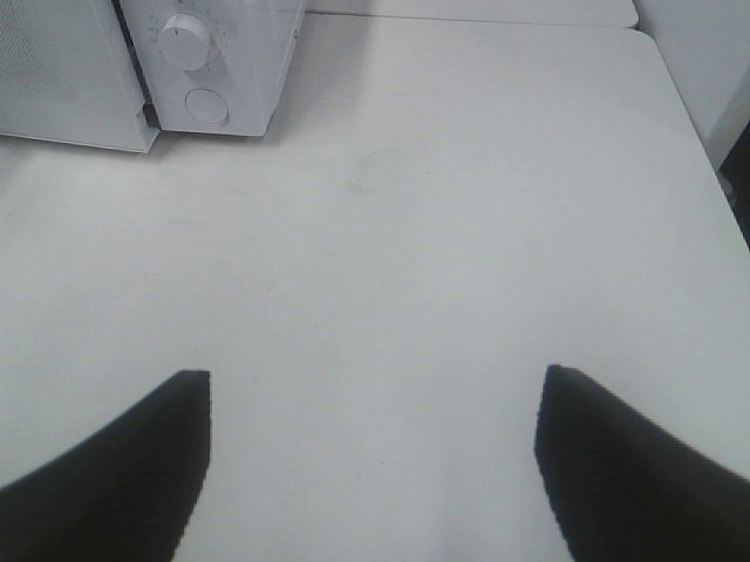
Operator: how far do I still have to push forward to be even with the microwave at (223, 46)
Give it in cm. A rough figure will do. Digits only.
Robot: 38
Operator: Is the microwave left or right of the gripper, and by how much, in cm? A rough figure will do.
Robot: left by 11
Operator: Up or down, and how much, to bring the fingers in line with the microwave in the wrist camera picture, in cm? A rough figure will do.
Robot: up by 6
